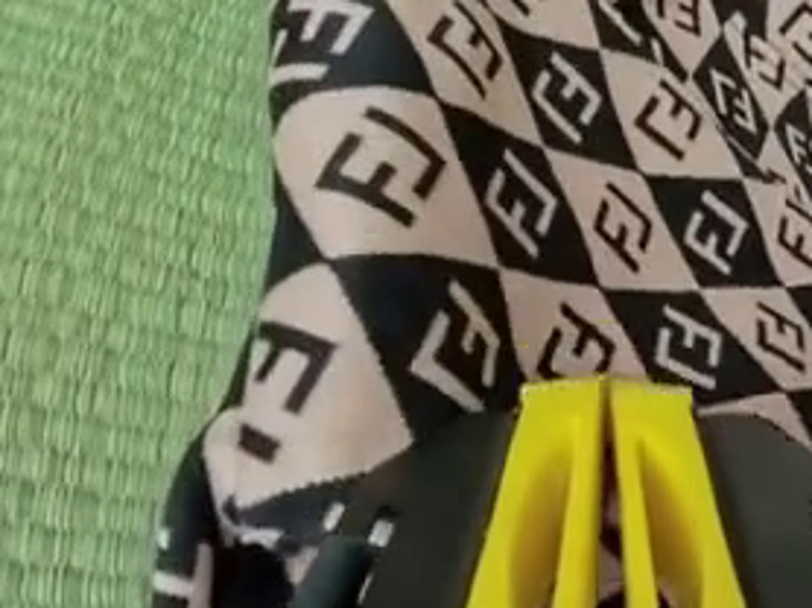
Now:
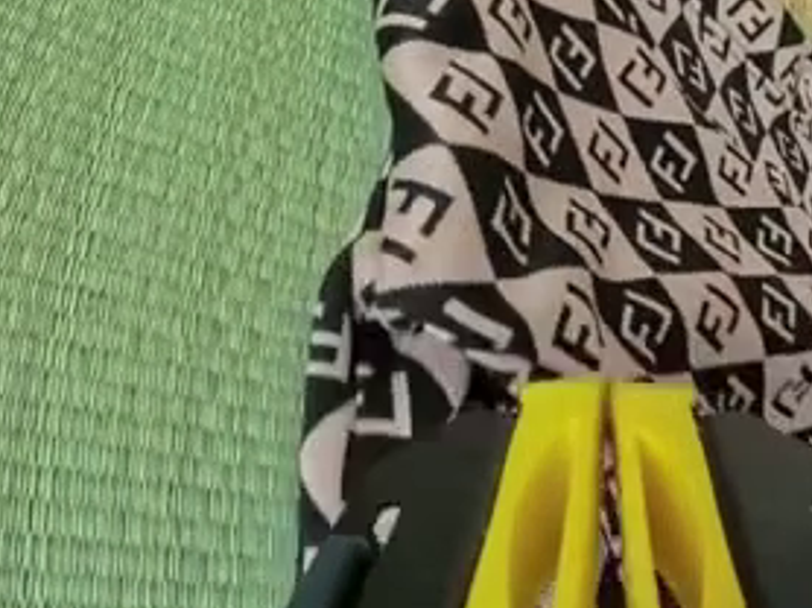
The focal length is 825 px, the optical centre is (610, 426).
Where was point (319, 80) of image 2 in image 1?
[187, 170]
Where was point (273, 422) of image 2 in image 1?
out of view
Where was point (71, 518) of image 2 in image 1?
out of view
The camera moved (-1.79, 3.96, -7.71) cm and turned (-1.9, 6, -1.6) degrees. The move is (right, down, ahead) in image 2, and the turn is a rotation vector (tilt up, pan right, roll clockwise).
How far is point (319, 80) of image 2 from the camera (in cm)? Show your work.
In image 1: (187, 170)
Lens distortion: too large to triangulate
Estimated depth ≈ 22.1 cm
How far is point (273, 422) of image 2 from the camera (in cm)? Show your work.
In image 1: out of view, so can't triangulate
Estimated depth ≈ 18.6 cm
